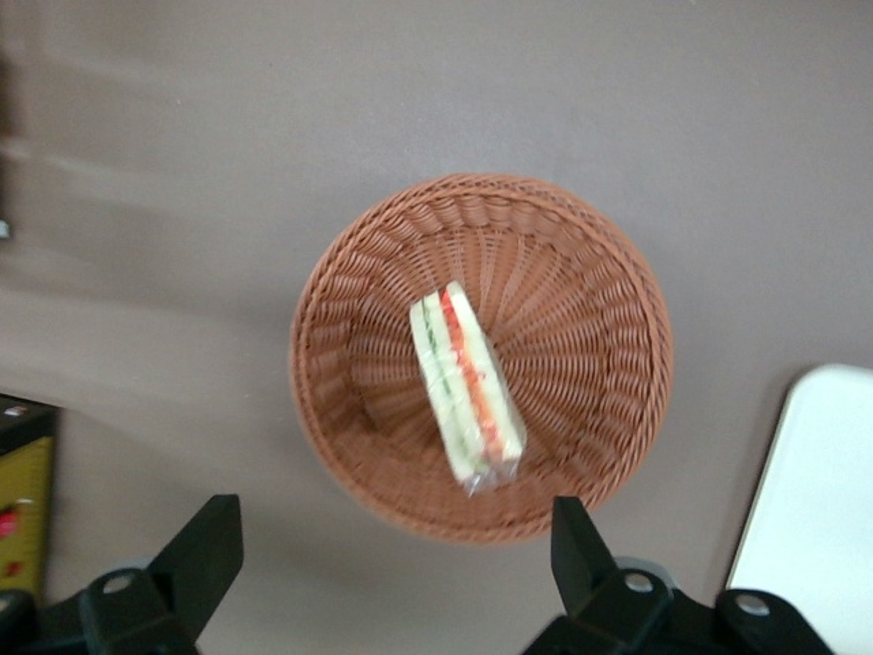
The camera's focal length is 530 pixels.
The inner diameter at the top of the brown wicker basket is 27 centimeters.
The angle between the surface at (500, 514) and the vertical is 36 deg.
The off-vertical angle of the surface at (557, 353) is 86 deg.
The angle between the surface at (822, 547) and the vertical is 90 deg.
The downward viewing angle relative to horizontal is 80 deg.
